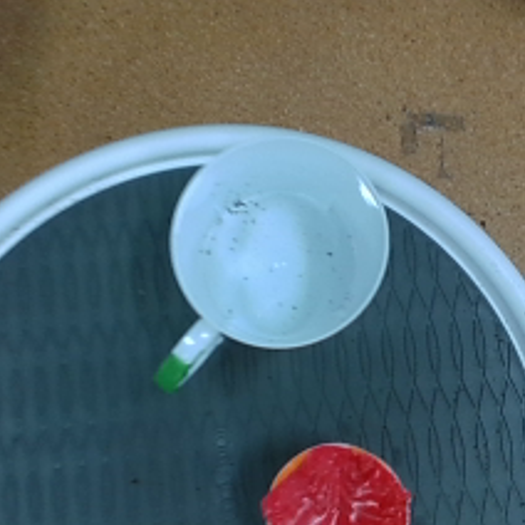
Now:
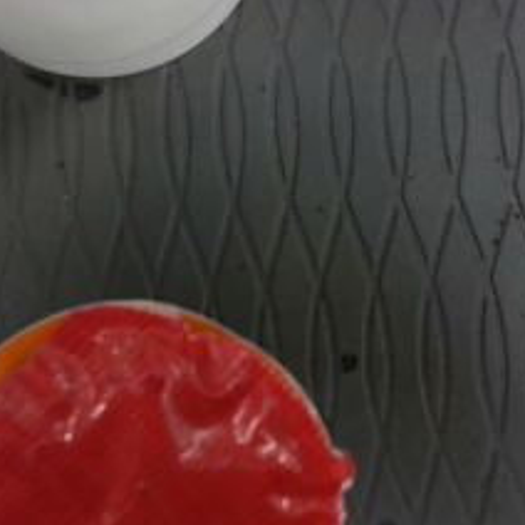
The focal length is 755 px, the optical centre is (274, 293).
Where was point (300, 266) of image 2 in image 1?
[373, 415]
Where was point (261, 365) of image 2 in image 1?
[377, 462]
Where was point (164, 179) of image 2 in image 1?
[313, 381]
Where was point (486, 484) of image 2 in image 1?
[459, 504]
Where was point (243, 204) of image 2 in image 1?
[347, 390]
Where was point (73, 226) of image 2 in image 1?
[276, 404]
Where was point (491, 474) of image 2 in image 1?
[460, 500]
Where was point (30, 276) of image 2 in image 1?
[260, 426]
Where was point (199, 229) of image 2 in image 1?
[329, 402]
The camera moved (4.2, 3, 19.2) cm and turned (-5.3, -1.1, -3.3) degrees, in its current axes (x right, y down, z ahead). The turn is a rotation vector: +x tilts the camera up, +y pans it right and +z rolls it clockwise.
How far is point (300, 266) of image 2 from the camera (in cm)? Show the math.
In image 1: (373, 415)
Lens distortion: small
Without the rotation = (373, 415) rotated by (5.3, 1.1, 3.3) degrees = (381, 350)
Disparity in y = 350 - 266 = 84 px
Pixels from centre = 350 - 293 = 57 px
Depth = (focal length * move down - pixels from centre * move ahead) / disparity = (755 * 3 - 57 * 19.2) / 84 = (2265 - 1094.4) / 84 = 1170.6 / 84 = 13.9 cm
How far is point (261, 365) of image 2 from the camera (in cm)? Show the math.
In image 1: (377, 462)
Lens distortion: small
Without the rotation = (377, 462) rotated by (5.3, 1.1, 3.3) degrees = (382, 396)
Disparity in x = 382 - 261 = 121 px
Pixels from centre = 382 - 274 = 108 px
Depth = (focal length * move right - pixels from centre * move ahead) / disparity = (755 * 4.2 - 108 * 19.2) / 121 = (3171 - 2073.6) / 121 = 1097.4 / 121 = 9.1 cm
